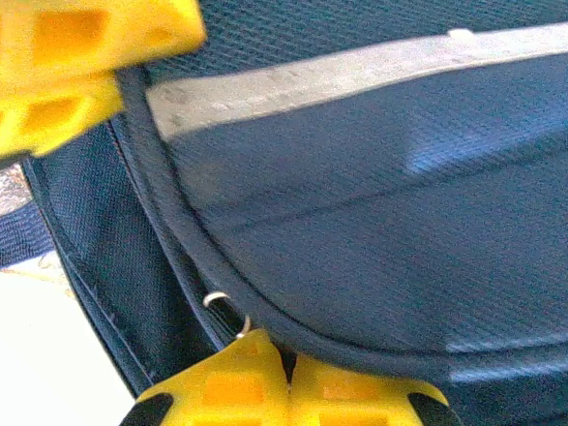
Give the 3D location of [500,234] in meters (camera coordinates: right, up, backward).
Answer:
(0.041, -0.004, -0.070)

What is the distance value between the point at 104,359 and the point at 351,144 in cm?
15.8

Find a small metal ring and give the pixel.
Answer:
(220, 305)

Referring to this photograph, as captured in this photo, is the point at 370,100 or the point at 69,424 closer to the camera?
the point at 370,100

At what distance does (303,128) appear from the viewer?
2.73 inches

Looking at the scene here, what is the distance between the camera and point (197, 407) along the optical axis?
0.06 meters

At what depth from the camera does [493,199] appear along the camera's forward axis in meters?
0.07

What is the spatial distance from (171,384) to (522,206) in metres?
0.07

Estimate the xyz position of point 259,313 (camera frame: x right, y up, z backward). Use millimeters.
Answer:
(-4, -18, -67)

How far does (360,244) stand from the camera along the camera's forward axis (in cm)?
7.0

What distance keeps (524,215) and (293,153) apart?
0.05m

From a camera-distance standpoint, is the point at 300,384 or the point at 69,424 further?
the point at 69,424

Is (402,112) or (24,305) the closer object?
(402,112)

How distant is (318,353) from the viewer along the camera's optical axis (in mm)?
66

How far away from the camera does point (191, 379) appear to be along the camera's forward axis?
70mm

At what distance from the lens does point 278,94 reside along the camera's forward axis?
6.9cm

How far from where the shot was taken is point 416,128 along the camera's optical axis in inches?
2.76
